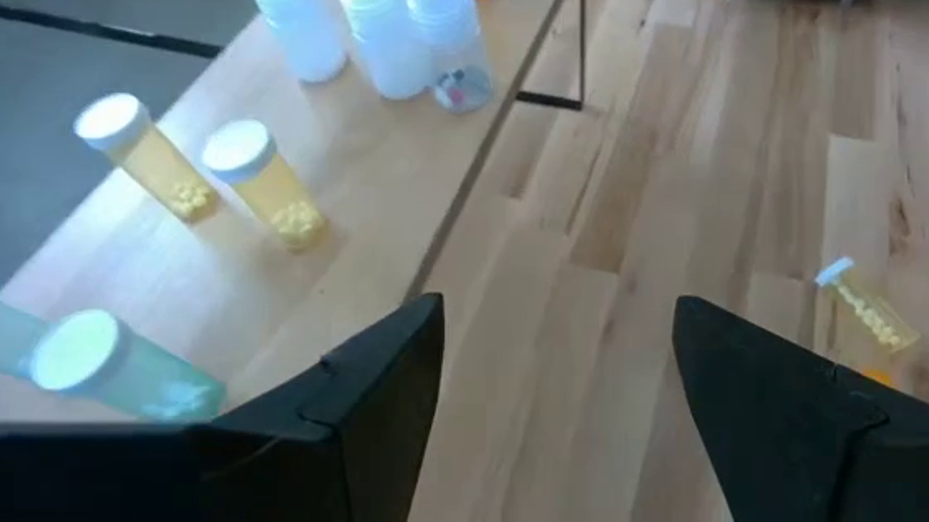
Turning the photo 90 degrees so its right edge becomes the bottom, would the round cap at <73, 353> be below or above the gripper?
above

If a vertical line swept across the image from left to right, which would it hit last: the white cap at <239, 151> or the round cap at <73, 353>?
the white cap

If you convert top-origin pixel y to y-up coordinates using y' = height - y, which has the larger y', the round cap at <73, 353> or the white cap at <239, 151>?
the white cap

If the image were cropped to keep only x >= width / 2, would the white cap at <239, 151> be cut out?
yes

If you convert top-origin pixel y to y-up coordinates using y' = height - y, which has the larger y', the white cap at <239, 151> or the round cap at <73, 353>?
the white cap

